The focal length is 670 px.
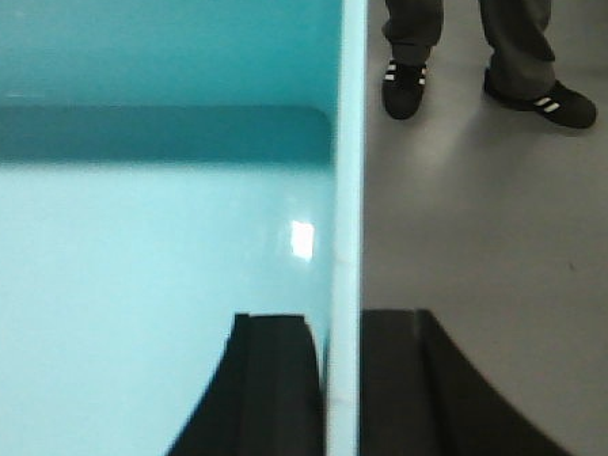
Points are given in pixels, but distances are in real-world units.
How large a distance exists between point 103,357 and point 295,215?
79mm

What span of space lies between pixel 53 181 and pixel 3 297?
42 millimetres

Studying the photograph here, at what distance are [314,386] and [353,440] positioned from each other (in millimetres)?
11

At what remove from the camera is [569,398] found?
1.197 m

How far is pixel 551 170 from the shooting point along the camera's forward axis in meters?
1.518

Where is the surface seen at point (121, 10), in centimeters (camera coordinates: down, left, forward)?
(-7.7, 6.4, 23.4)

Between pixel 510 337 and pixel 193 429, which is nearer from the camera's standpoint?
pixel 193 429

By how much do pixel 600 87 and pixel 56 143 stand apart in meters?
1.692

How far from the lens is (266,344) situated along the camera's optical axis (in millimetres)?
103

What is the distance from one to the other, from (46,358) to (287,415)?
0.509 ft

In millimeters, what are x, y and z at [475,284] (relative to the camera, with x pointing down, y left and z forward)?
(111, -340, 1331)

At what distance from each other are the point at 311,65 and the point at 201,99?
46 mm

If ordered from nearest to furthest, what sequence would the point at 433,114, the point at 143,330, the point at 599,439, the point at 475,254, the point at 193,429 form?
the point at 193,429
the point at 143,330
the point at 599,439
the point at 475,254
the point at 433,114

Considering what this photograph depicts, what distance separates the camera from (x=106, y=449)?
0.209 meters

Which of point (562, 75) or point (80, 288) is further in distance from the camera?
point (562, 75)

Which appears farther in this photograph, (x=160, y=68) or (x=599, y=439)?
(x=599, y=439)

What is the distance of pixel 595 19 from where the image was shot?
1.831 metres

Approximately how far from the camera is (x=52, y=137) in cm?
24.8

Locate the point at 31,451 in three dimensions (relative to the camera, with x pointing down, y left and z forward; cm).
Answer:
(6.6, 8.1, 21.1)

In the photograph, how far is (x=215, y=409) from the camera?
0.295ft

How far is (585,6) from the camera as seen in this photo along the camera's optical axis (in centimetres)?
186.8

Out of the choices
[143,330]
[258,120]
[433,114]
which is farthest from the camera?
[433,114]

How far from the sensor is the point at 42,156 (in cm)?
24.1
